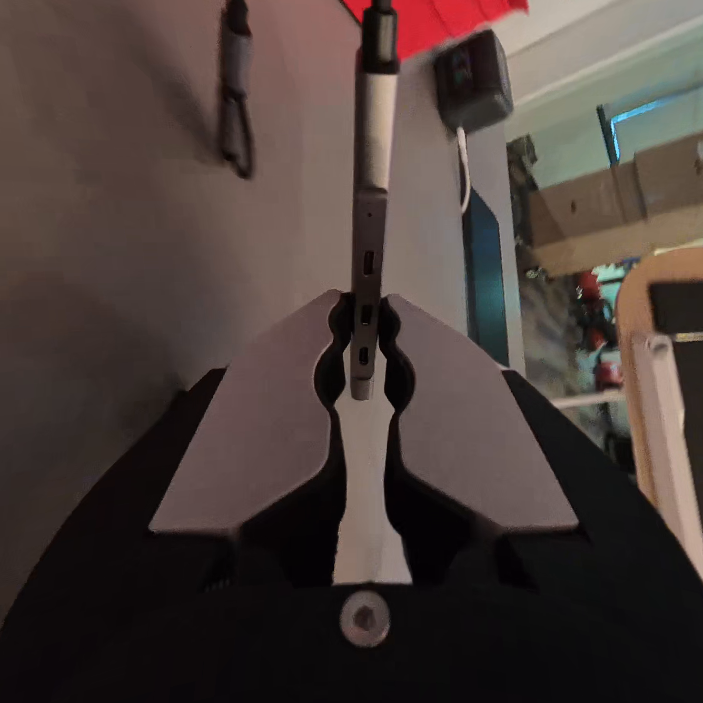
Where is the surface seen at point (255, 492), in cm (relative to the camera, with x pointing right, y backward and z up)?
(-1.5, -7.2, -2.3)

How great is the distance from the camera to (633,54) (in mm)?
2567

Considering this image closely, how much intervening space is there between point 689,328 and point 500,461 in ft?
0.906

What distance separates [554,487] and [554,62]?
3.533 metres

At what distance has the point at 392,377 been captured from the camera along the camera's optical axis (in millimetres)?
104

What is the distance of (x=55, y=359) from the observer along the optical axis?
5.03 inches

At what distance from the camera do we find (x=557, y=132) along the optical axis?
3574 mm

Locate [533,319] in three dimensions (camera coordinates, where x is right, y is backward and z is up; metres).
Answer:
(1.601, -3.597, 0.294)

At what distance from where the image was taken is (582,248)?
115.04 inches

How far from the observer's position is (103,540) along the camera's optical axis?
0.218 ft

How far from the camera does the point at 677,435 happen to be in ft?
0.800

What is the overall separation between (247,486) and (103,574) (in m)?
0.022

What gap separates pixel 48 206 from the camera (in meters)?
0.129

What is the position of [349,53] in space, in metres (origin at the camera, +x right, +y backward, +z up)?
(0.000, -0.276, 0.205)

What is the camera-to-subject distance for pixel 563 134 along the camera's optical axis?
3595mm

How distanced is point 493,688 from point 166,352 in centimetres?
13.9

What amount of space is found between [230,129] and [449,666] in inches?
7.74
